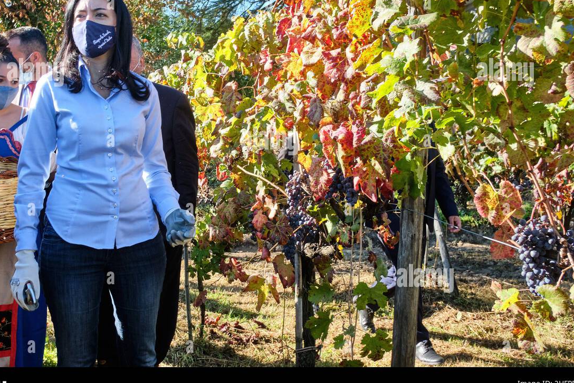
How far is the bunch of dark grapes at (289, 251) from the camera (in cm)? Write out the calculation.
Edges: (291, 236), (292, 263)
Real size ~ 13.3 cm
Apparent size = sqrt((292 - 291)**2 + (263 - 236)**2) = 27 px
Focal length ~ 600 px
Depth = focal length * real size / apparent size = 600 * 13.3 / 27 = 295.6 cm
